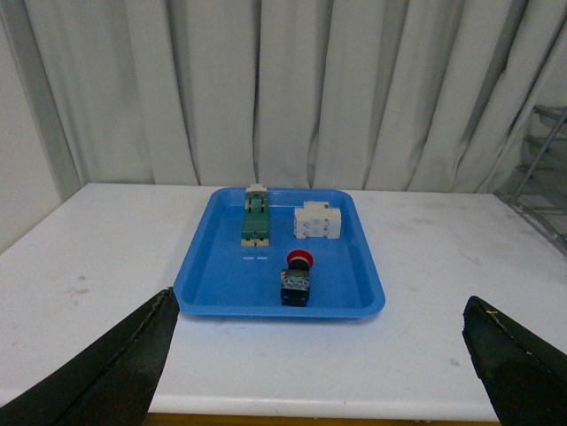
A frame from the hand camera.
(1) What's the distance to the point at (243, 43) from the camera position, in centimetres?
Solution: Around 58.6 centimetres.
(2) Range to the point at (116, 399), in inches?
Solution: I'd say 2.8 inches.
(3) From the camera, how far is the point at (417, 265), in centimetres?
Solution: Roughly 54.0 centimetres.
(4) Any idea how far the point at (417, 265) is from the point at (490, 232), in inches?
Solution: About 7.3 inches, straight-line.
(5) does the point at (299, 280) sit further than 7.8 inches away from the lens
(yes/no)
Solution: yes
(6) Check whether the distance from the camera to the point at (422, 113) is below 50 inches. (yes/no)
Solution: yes
